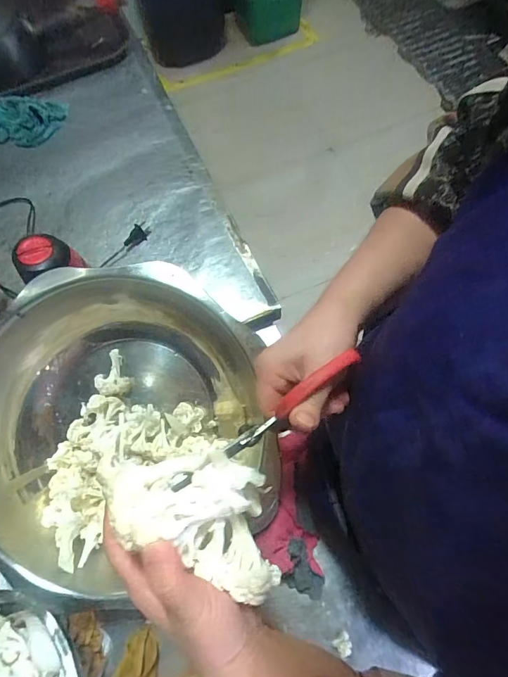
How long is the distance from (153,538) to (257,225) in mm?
1581

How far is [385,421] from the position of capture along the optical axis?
28.0 cm

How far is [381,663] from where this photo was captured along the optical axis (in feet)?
1.517

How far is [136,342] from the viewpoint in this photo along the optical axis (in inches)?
21.50

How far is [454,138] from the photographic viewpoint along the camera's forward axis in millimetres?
353

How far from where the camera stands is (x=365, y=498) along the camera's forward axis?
1.041 feet

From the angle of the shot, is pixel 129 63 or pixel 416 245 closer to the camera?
pixel 416 245

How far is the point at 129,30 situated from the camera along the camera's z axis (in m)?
0.862

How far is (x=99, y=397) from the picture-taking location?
522 millimetres

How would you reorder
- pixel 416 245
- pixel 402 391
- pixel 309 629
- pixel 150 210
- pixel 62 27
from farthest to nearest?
pixel 62 27 → pixel 150 210 → pixel 309 629 → pixel 416 245 → pixel 402 391

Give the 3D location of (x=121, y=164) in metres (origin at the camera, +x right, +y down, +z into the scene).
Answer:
(-0.260, -0.339, 0.766)

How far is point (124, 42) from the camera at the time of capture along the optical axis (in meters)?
0.869

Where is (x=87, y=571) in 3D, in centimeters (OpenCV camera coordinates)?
(-19.0, 26.4, 45.1)

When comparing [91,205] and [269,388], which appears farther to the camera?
[91,205]

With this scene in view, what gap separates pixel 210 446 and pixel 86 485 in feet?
0.522

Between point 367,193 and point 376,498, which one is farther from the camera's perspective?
point 367,193

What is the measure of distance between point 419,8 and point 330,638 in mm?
2871

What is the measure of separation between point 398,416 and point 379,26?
2671 mm

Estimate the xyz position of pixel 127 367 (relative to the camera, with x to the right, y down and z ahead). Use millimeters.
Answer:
(-176, 39, 551)

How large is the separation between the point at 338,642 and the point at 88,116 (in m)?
1.006

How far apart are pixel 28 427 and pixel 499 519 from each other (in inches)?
20.52

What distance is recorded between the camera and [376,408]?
0.954ft

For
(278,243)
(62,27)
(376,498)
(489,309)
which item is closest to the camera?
(489,309)
